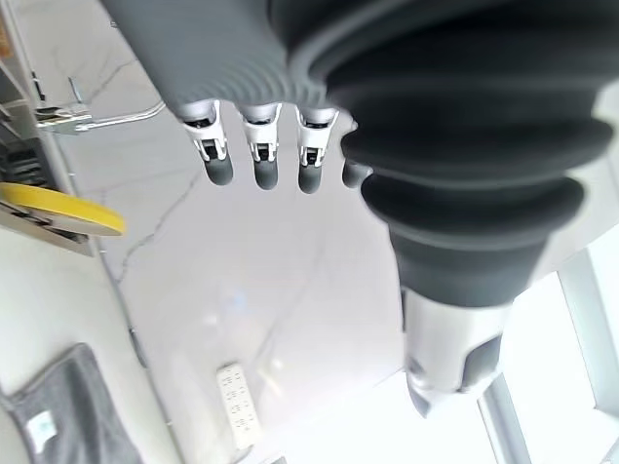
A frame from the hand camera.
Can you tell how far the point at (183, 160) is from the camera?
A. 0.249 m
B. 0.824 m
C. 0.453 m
B.
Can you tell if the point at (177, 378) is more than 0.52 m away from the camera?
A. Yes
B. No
A.
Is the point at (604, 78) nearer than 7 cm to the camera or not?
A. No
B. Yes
B.
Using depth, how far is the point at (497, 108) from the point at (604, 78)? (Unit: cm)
1.7 cm
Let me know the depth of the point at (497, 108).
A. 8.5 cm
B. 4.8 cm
B.
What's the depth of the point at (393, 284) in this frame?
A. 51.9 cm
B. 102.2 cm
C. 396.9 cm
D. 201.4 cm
B.
